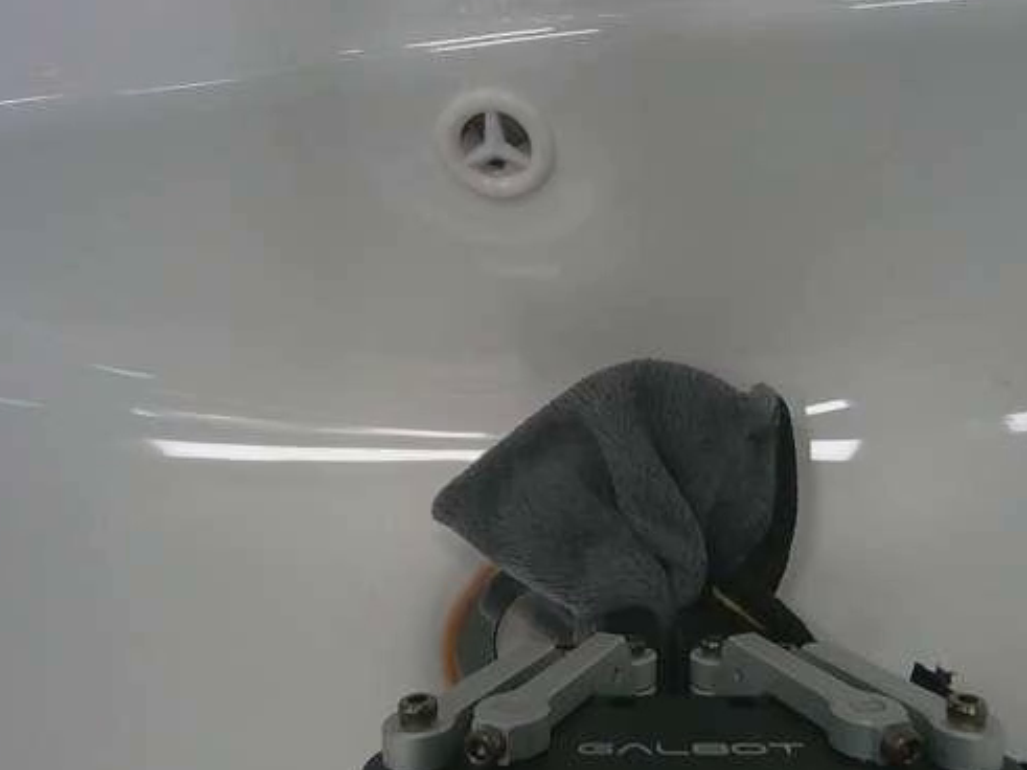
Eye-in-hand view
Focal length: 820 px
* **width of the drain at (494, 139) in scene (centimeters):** 2.6
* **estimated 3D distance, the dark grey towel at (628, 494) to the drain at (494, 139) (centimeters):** 8.8
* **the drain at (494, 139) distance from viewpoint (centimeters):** 18.8
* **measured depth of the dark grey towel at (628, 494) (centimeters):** 18.1
